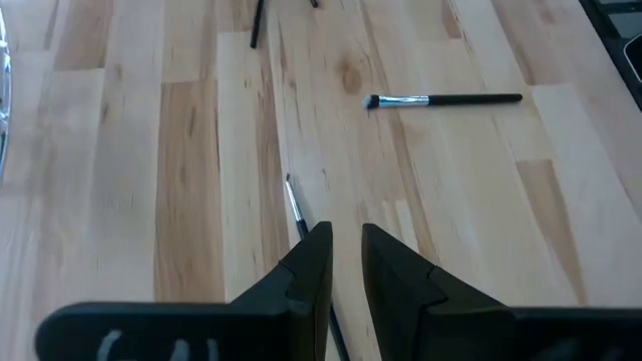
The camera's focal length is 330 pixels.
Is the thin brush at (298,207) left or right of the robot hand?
left

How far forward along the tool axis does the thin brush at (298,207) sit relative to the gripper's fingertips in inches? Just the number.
4.3

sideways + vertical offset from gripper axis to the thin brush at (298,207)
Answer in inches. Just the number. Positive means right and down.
-1.1, 1.4

